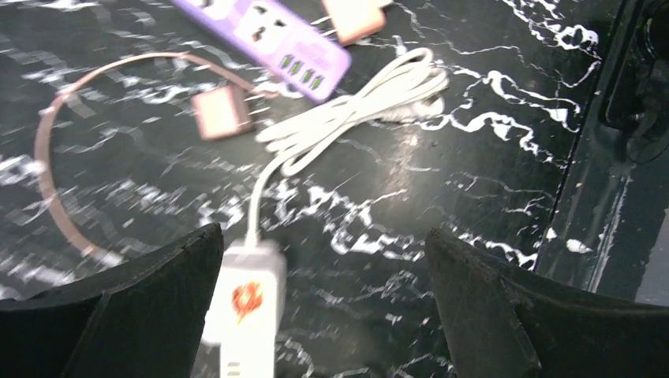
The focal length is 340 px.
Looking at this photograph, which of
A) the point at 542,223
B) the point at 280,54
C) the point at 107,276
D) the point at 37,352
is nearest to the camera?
the point at 37,352

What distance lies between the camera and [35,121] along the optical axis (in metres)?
0.314

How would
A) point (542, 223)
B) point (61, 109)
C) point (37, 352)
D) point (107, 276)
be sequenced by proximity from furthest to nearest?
point (542, 223) > point (61, 109) > point (107, 276) > point (37, 352)

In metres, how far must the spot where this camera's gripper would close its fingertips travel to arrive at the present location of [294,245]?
0.198

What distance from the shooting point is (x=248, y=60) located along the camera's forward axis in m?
0.320

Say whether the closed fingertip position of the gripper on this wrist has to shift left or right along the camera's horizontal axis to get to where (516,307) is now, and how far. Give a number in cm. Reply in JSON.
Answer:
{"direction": "right", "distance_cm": 4.5}

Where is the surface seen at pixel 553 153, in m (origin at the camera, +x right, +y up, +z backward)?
(0.231, 0.040, -0.347)

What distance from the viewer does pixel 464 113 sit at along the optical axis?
337mm

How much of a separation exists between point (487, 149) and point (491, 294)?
0.945ft

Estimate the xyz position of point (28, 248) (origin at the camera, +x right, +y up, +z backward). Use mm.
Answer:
(-290, -55, -326)

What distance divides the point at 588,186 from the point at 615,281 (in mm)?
111

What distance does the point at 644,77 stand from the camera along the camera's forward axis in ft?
1.111

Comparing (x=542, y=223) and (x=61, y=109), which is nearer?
(x=61, y=109)

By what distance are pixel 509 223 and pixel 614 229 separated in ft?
0.383

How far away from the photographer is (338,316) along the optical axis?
35.2 cm

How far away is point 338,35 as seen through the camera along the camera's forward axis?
316 millimetres

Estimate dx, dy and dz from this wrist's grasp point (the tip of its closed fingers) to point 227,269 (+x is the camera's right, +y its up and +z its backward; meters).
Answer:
(-0.072, -0.039, -0.101)

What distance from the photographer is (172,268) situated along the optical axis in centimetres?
10.1

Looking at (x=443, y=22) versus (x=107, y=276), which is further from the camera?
(x=443, y=22)

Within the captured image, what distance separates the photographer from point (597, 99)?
1.128 feet

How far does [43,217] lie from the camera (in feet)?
1.061

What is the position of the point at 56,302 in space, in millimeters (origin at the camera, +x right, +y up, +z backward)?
(-51, -21, -64)

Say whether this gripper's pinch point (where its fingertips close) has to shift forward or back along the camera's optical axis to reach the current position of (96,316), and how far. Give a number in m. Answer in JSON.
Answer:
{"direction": "back", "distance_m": 0.081}

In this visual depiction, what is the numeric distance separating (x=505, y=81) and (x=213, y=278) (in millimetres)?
332

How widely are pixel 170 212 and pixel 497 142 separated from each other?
1.087 feet

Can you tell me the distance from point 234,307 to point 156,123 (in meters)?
0.191

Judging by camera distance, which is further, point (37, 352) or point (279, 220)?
point (279, 220)
